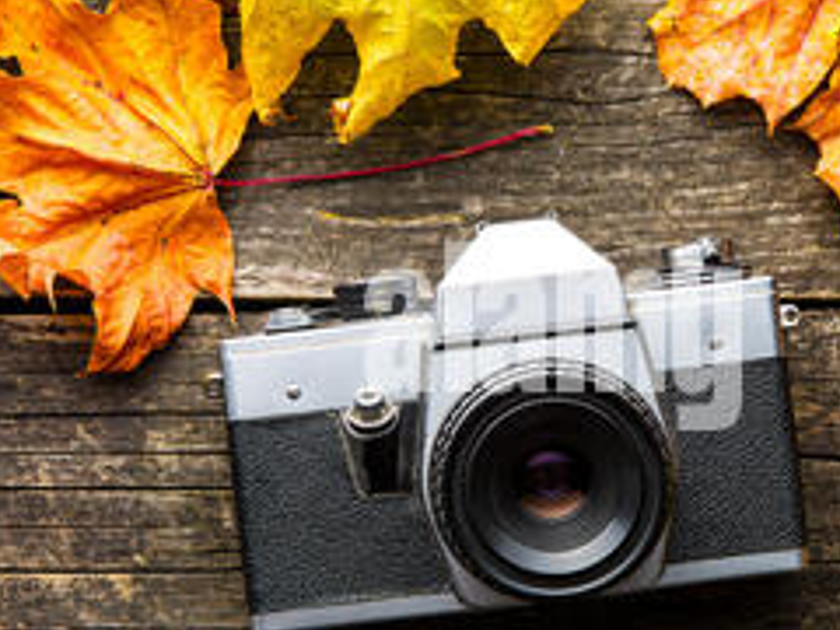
Where along the depth axis is the maple leaf located at (89, 138), counting from the camera in inches?
Answer: ~20.0 inches
How far does the camera sit from the lens barrel in inches?
Answer: ~19.0 inches
depth of point (183, 414)
Give it in inches.
Answer: ~20.7 inches
